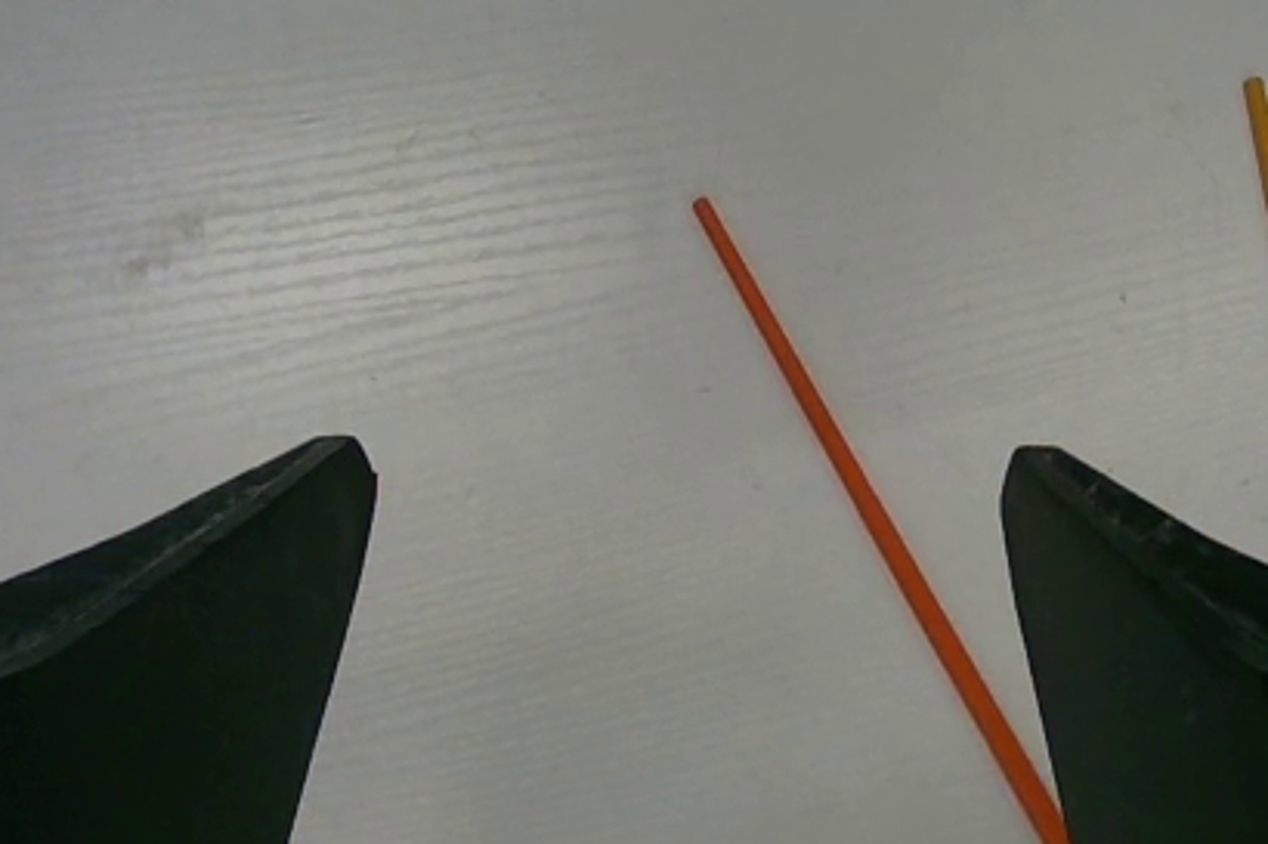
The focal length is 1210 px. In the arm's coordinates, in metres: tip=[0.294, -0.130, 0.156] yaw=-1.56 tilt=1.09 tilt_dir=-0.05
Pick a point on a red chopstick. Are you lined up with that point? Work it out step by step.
Red chopstick: pixel (882, 527)
Where the gripper would land, going straight down: (637, 521)
Error right in the image: about 0.059 m
Error up in the image: about -0.001 m
Image right, in the arm's axes = (cos(yaw), sin(yaw)) = (cos(-1.56), sin(-1.56)) = (0.011, -1.000)
Image up, in the arm's axes = (-sin(yaw), cos(yaw)) = (1.000, 0.011)
Move = error right * image right + error up * image up = 0.059 * (0.011, -1.000) + (-0.001) * (1.000, 0.011) = (0.000, -0.059) m
Goal = tip + move = (0.294, -0.130) + (0.000, -0.059) = (0.294, -0.189) m
Distance to move = sqrt(0.000^2 + (-0.059)^2) = 0.059 m
Lined up (within 0.02 m)? 0.059 >= 0.02, so no
